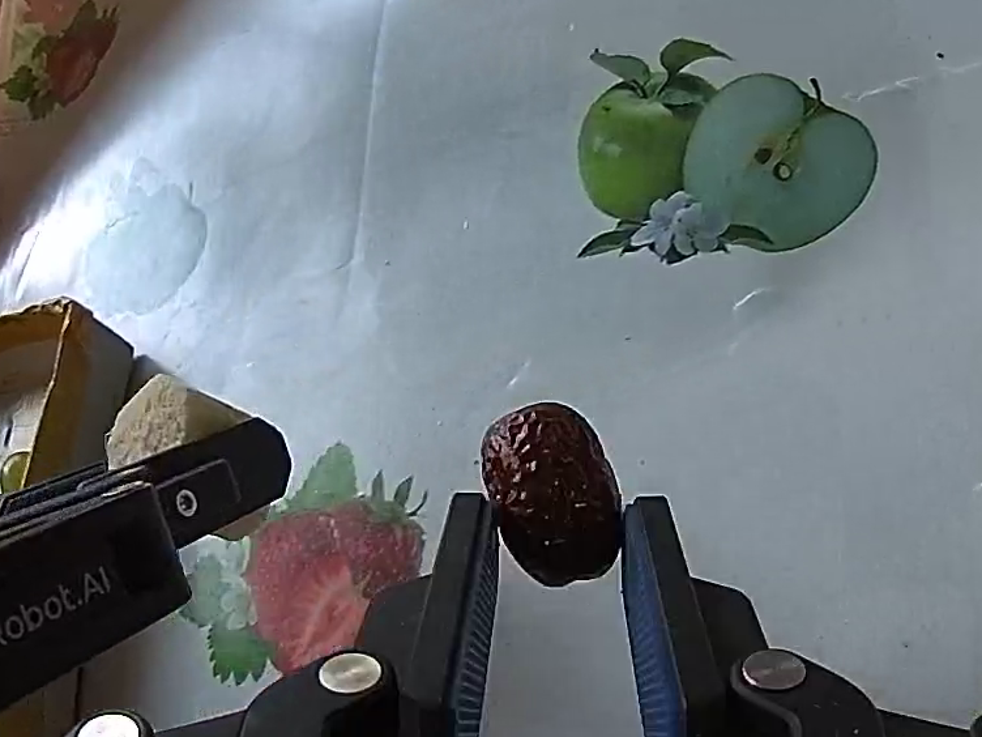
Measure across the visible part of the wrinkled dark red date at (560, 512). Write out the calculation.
True size ≈ 3.0 cm
Edges: (522, 407), (585, 580)
Size in pixels = √((585 − 522)² + (580 − 407)²) = 184 px
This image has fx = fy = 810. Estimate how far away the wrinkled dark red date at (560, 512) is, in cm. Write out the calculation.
Distance from the camera = focal length × true size / size in pixels = 810 × 3.0 / 184 = 13.2 cm
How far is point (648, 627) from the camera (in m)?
0.092
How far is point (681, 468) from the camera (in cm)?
19.4
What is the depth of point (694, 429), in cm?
19.8
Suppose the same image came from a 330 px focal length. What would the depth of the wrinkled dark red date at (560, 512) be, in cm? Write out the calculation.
Distance from the camera = focal length × true size / size in pixels = 330 × 3.0 / 184 = 5.4 cm
